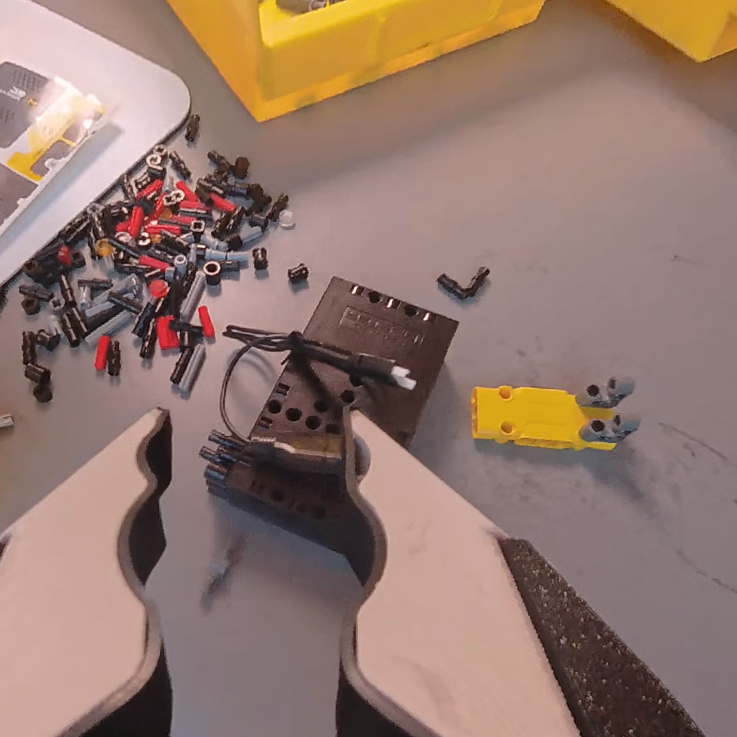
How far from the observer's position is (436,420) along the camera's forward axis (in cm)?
25.9

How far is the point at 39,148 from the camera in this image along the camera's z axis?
298mm

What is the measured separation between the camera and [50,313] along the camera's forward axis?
0.845ft

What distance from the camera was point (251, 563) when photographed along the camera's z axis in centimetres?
21.1

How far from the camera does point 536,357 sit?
28.4 cm

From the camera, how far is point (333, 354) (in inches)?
8.86

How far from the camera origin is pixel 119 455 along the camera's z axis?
0.355ft

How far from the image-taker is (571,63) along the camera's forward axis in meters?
0.400

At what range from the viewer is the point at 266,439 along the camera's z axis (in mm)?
203
